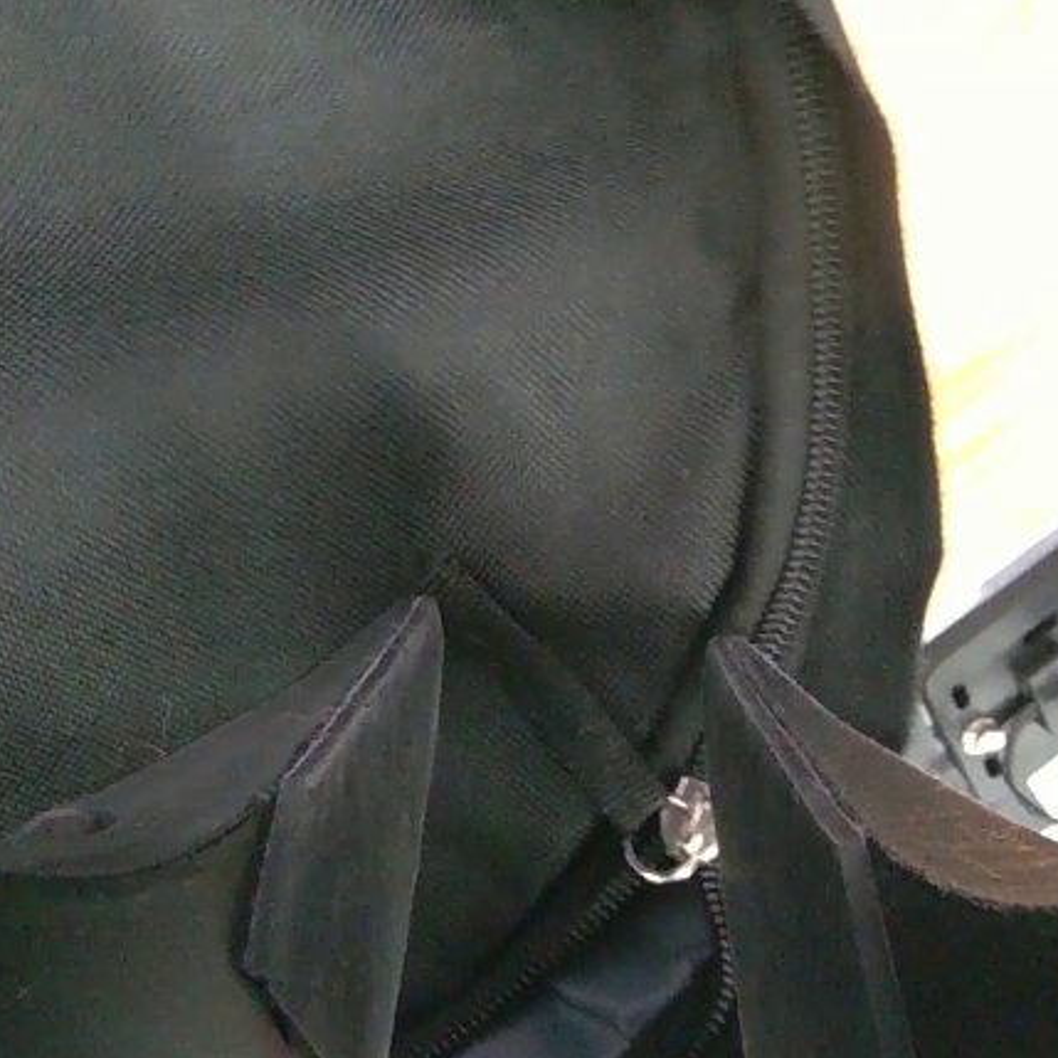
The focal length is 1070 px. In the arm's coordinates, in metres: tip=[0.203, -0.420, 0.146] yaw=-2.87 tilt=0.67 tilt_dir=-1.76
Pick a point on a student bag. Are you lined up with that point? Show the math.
Student bag: pixel (122, 336)
Where the gripper would land, going straight down: (549, 637)
Gap right in the picture ≈ -0.055 m
Gap up in the picture ≈ 0.042 m
Picture right, in the arm's axes = (cos(yaw), sin(yaw)) = (cos(-2.87), sin(-2.87)) = (-0.963, -0.268)
Picture up, in the arm's axes = (-sin(yaw), cos(yaw)) = (0.268, -0.963)
Move = gap right · picture right + gap up · picture up = -0.055 · (-0.963, -0.268) + 0.042 · (0.268, -0.963) = (0.064, -0.026) m
New position = tip + move = (0.203, -0.420) + (0.064, -0.026) = (0.267, -0.446) m
Length of the move = √(0.064² + (-0.026)²) = 0.069 m
Lined up (within 0.02 m)? 0.069 ≥ 0.02, so no
